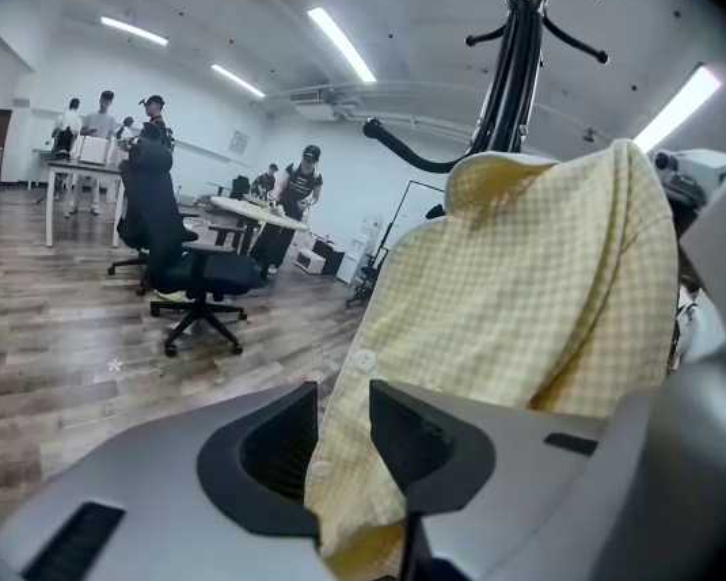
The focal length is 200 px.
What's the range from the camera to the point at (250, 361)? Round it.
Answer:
1.1 metres
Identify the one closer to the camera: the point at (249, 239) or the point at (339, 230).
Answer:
The point at (249, 239)
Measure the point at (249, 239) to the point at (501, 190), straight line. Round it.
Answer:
2.0 metres
